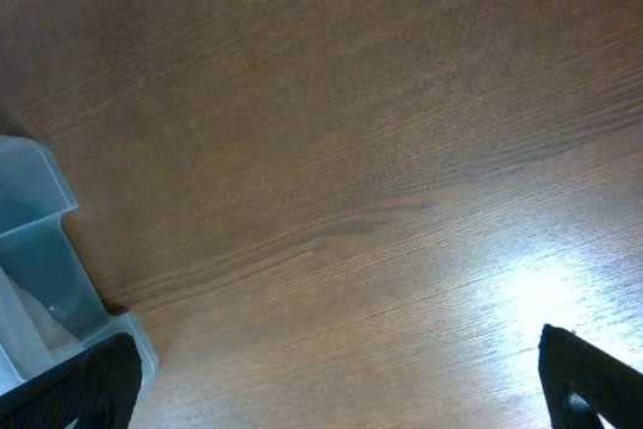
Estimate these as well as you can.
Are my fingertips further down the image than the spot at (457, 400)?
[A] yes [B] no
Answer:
[B] no
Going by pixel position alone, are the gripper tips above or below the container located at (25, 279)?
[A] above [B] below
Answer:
[B] below
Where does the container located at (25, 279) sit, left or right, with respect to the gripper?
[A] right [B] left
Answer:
[B] left
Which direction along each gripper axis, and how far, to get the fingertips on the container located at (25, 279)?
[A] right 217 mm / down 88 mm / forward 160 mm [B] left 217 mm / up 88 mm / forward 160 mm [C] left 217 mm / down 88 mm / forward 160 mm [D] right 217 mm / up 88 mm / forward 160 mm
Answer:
[C] left 217 mm / down 88 mm / forward 160 mm
